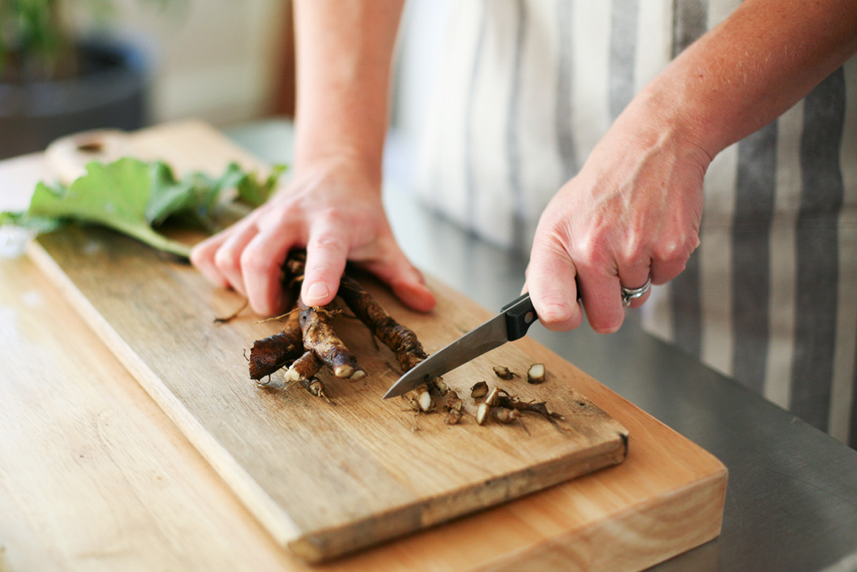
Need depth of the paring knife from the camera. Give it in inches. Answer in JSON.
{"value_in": 25.1}
